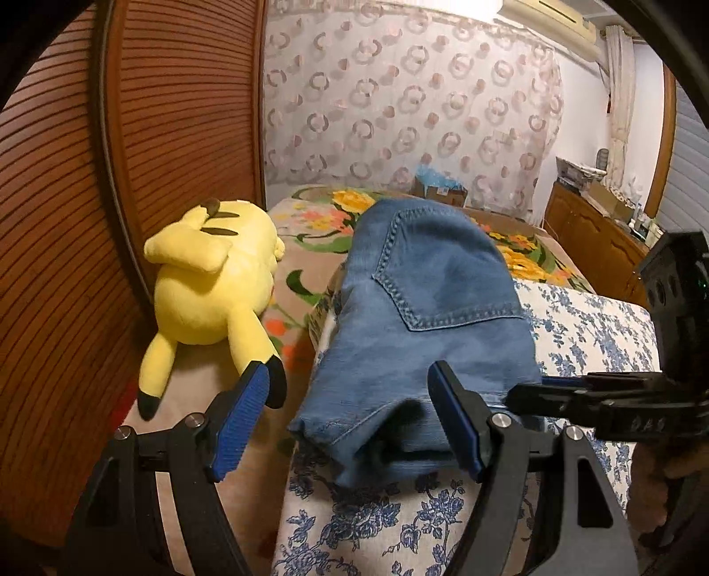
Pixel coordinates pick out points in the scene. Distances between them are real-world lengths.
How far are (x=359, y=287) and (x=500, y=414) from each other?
7.12 inches

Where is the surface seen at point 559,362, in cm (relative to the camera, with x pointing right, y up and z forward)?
(23.4, -6.9, 22.9)

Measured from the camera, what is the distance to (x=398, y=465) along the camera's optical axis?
4.77 inches

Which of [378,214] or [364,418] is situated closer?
[364,418]

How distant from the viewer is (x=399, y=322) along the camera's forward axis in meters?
0.21

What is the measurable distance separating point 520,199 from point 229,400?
227.1 cm

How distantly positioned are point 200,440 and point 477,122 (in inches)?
82.02

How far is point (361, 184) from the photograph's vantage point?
1.84 metres

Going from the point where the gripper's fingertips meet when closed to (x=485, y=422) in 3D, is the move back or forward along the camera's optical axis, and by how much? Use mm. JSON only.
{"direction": "back", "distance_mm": 60}

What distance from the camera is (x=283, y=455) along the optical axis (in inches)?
13.62

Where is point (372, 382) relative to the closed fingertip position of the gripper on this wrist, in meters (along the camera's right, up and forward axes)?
(0.016, -0.016, 0.030)

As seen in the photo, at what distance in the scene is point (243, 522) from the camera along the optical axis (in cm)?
25.5

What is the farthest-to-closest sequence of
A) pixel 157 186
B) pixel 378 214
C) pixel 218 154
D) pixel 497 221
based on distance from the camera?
pixel 497 221 > pixel 218 154 > pixel 157 186 > pixel 378 214

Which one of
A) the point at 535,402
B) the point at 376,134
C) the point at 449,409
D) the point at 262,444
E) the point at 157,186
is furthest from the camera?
the point at 376,134

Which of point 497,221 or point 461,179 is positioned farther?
point 461,179

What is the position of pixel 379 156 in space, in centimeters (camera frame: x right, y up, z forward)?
(22.2, 97.8, 170.0)

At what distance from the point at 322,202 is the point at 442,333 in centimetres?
99.0

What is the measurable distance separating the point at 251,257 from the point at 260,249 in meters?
0.05

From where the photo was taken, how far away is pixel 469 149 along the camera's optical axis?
5.170 ft

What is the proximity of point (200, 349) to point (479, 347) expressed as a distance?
1.510 ft

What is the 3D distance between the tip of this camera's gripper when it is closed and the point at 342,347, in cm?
6.4

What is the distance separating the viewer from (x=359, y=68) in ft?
4.31

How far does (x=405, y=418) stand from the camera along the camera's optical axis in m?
0.13

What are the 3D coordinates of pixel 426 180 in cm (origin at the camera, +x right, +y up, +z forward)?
(53.3, 79.6, 166.4)

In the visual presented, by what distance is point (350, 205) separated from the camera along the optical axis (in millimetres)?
1086

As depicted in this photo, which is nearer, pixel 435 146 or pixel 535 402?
pixel 535 402

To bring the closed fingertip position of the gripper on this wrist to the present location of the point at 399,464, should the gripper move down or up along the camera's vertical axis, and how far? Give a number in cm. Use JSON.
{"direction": "down", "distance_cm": 5.0}
